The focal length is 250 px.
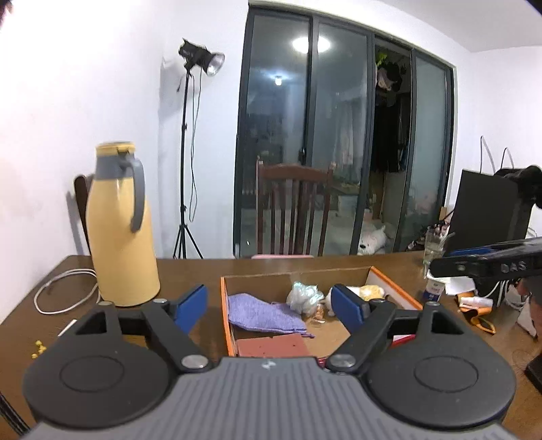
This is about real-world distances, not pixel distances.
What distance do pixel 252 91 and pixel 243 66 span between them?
0.760 ft

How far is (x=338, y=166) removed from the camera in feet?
7.163

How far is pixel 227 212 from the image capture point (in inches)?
78.33

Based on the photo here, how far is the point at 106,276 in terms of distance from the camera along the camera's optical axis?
40.4 centimetres

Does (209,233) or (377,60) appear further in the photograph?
(377,60)

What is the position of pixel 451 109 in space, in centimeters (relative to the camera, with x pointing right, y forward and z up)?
(204.0, 207.4, 131.8)

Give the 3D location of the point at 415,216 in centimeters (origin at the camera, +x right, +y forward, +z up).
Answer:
(160.9, 245.8, 10.5)

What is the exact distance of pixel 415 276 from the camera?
2.068 ft

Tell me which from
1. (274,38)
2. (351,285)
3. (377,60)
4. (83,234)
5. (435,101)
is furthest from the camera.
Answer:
(377,60)

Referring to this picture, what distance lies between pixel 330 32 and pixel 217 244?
215.6 cm

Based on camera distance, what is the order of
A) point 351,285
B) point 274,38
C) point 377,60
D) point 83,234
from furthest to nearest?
point 377,60
point 274,38
point 83,234
point 351,285

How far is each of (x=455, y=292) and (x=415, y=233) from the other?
2.303 metres

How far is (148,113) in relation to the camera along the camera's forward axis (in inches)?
54.15

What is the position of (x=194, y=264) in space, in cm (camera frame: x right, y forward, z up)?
(-19.8, 63.7, -10.1)

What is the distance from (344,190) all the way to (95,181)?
2153 millimetres

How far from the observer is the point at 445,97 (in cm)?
205.1

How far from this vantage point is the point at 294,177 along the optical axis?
4.202 feet

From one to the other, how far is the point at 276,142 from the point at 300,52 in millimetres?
853

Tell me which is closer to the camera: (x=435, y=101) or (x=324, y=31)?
(x=324, y=31)

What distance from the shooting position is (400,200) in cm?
256.4

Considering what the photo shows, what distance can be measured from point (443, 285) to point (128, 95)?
1.476 metres

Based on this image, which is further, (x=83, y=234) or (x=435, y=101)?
(x=435, y=101)

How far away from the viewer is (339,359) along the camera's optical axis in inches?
2.41
